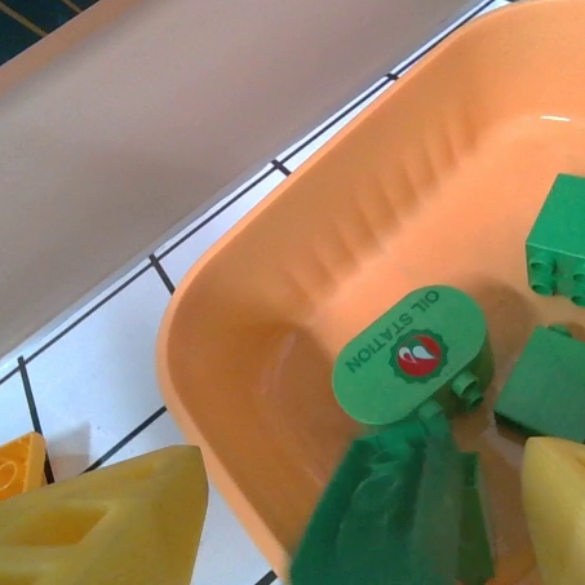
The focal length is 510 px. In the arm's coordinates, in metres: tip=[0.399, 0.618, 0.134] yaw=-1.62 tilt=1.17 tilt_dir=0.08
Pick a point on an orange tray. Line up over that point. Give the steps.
Orange tray: pixel (324, 243)
Going straight down, the gripper lands at: (452, 571)
Offset right in the image ≈ -0.038 m
Offset up in the image ≈ 0.132 m
Image right, in the arm's axes = (cos(yaw), sin(yaw)) = (cos(-1.62), sin(-1.62)) = (-0.049, -0.999)
Image up, in the arm's axes = (-sin(yaw), cos(yaw)) = (0.999, -0.049)
Move = offset right × image right + offset up × image up = -0.038 × (-0.049, -0.999) + 0.132 × (0.999, -0.049) = (0.134, 0.031) m
Target = tip + move = (0.399, 0.618) + (0.134, 0.031) = (0.533, 0.649) m
Distance to move = √(0.134² + 0.031²) = 0.138 m
Lined up before the move (within 0.02 m)? 0.138 ≥ 0.02, so no
